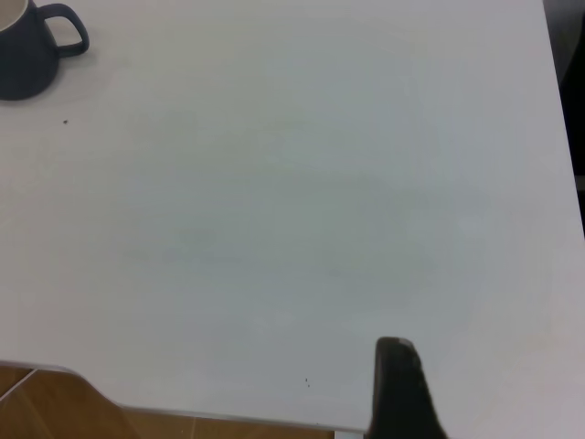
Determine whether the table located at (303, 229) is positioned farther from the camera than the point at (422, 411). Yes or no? yes
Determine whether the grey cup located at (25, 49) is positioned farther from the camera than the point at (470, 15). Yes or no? no
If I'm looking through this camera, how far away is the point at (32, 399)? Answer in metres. ~1.362 metres
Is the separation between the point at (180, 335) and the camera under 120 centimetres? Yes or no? yes
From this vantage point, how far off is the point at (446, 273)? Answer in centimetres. ~51.5 centimetres
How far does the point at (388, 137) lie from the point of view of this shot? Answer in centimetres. ~58.3 centimetres
